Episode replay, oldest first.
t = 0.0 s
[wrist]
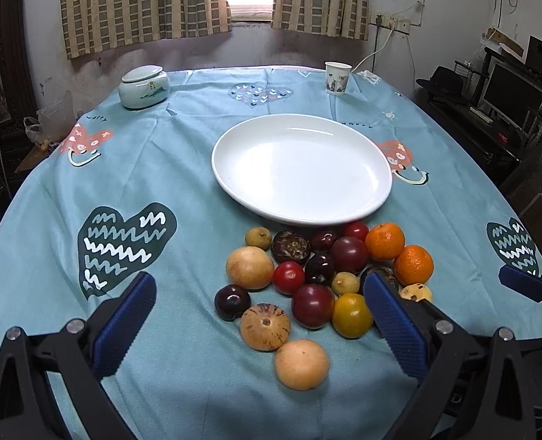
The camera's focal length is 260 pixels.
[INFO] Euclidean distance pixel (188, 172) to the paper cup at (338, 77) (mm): 473
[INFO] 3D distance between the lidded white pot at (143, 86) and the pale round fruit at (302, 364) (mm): 610
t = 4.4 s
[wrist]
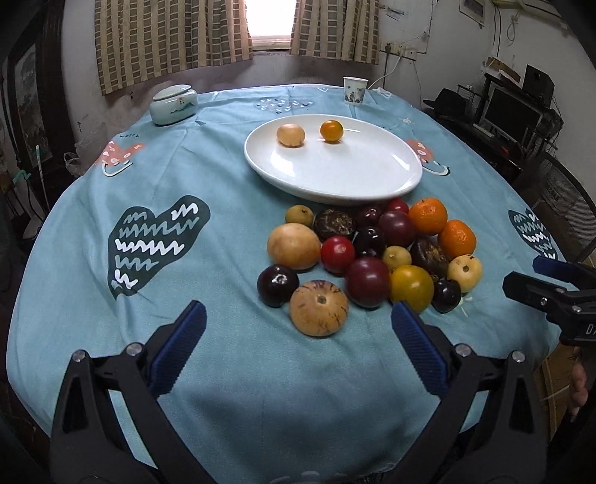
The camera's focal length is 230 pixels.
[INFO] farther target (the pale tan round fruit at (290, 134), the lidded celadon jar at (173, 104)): lidded celadon jar
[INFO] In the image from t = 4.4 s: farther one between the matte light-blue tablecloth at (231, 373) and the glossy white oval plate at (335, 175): glossy white oval plate
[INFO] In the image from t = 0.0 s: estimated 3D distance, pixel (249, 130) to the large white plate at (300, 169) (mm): 112
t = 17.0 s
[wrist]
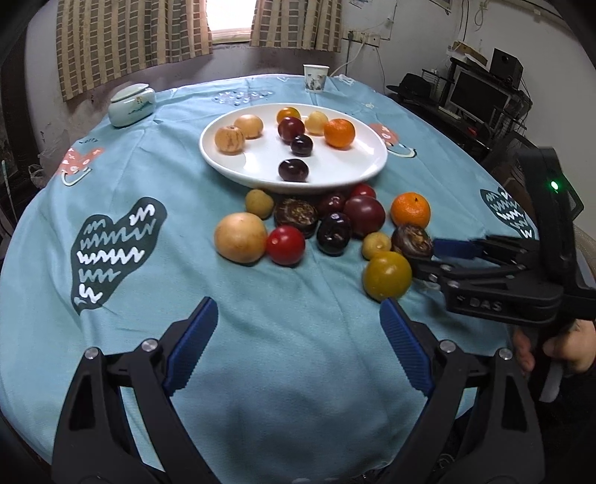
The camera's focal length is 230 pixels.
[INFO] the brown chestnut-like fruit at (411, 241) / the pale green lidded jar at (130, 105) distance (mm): 606
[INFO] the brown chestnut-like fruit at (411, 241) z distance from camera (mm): 184
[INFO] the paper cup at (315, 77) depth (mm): 521
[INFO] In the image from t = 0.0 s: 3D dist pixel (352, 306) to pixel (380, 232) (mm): 87
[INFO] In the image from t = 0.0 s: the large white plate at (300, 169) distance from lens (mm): 370
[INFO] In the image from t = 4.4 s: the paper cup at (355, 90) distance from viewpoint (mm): 538
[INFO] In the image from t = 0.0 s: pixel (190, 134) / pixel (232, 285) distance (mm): 319
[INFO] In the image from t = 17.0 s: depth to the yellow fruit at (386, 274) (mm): 156
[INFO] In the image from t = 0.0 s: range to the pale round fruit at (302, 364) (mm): 171
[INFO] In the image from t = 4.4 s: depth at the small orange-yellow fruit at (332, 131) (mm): 350
